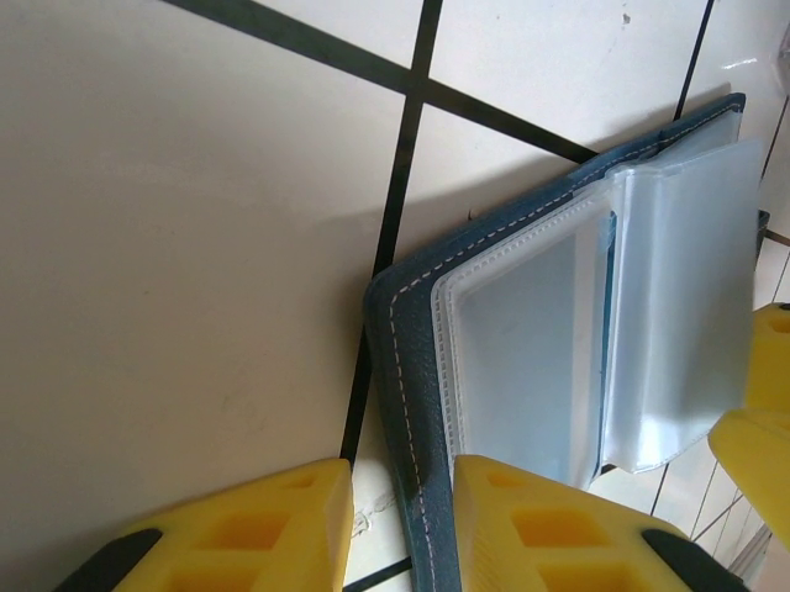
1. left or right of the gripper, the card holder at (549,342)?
right
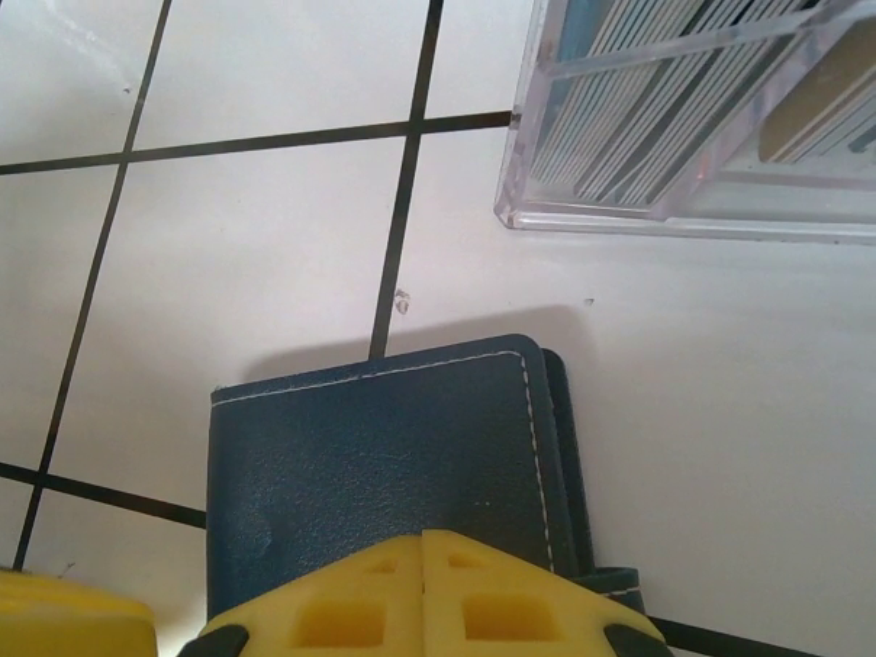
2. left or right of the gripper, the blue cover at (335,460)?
left
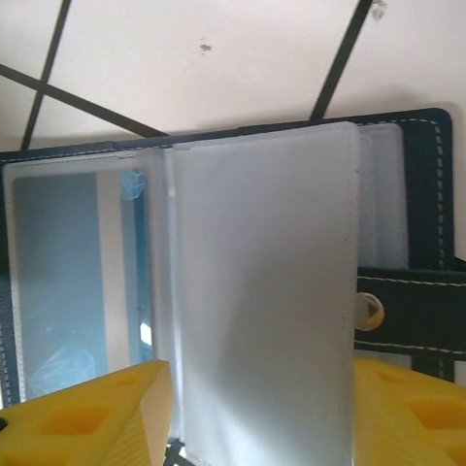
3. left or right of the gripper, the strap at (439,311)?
right
